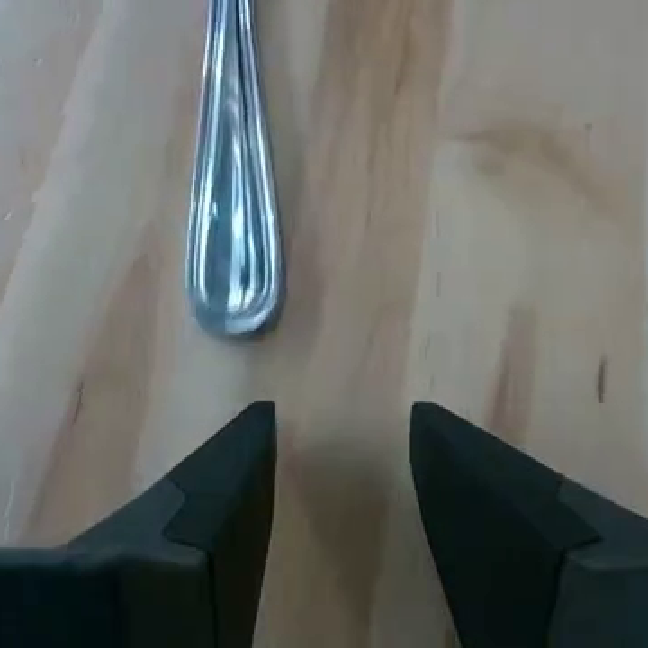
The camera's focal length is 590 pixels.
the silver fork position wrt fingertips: 2.1cm left, then 2.3cm up, then 2.6cm forward
